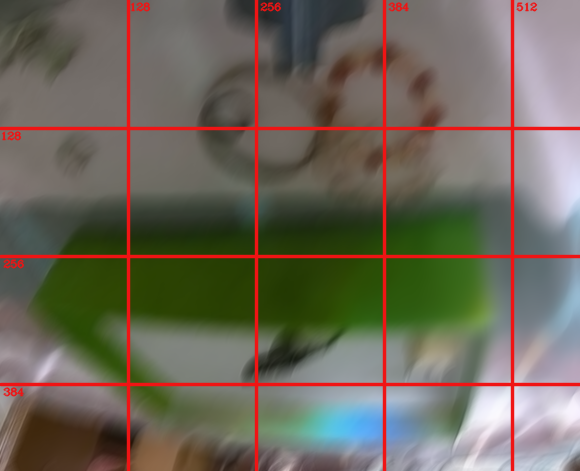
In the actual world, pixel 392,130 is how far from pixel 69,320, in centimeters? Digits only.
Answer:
25.7
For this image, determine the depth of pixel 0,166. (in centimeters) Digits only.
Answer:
26.5
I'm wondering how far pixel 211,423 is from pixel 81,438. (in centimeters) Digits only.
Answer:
327.3
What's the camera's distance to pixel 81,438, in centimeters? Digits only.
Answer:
288.1
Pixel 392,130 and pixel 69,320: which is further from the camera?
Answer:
pixel 69,320
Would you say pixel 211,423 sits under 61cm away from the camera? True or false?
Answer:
true
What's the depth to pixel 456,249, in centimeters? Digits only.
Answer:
20.6
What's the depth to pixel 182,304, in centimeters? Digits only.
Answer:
22.5
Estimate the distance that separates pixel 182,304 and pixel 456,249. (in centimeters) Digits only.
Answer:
14.3
